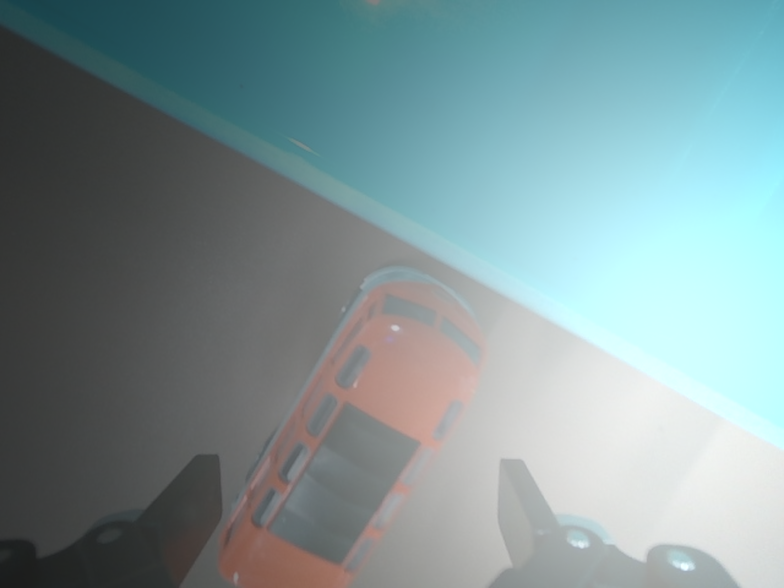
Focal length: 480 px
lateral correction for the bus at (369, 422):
0.3cm to the right.
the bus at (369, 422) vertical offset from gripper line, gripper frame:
2.3cm up.
